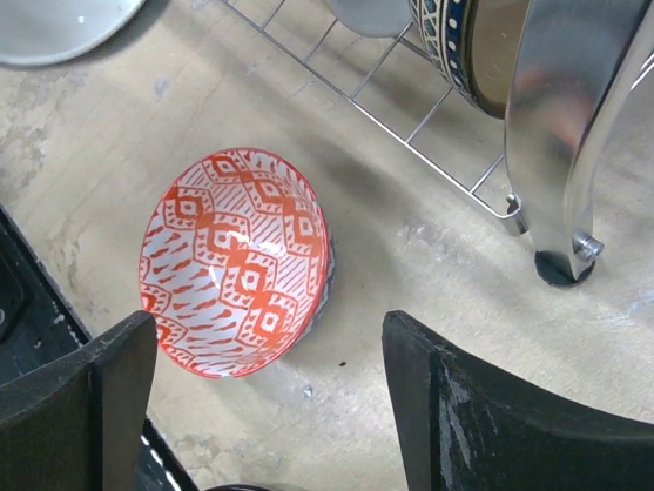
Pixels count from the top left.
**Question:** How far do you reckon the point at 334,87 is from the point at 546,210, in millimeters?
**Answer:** Approximately 191 millimeters.

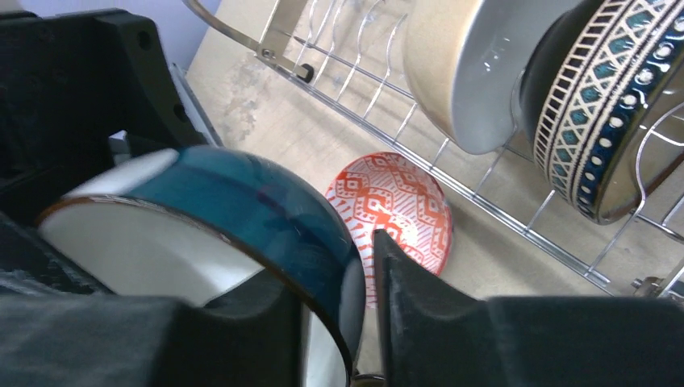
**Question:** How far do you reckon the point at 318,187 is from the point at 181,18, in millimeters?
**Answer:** Approximately 449 millimeters.

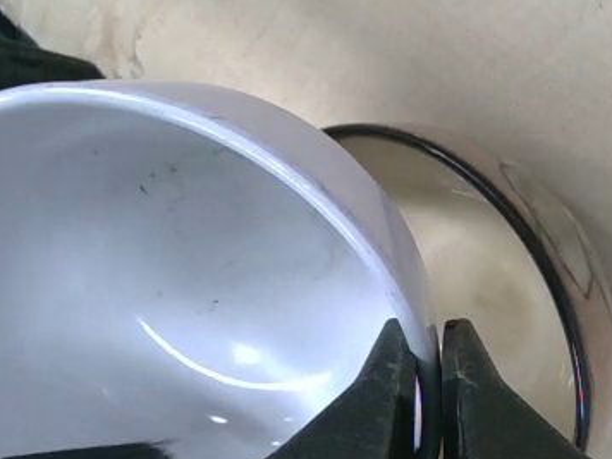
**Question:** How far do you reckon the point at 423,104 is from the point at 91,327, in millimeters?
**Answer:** Approximately 137 millimeters.

